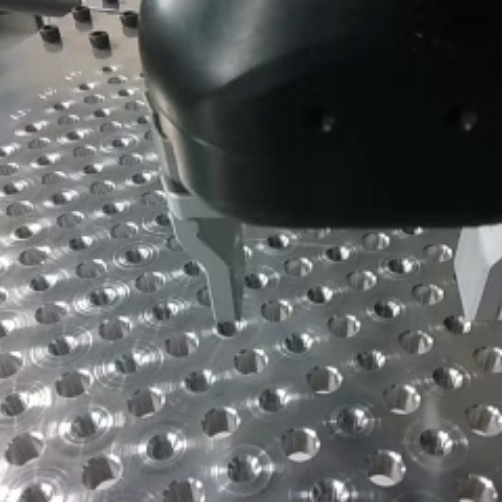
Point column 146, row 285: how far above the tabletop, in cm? Its height is 0.0 centimetres.
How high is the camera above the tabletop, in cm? The camera is at 12.7 centimetres.
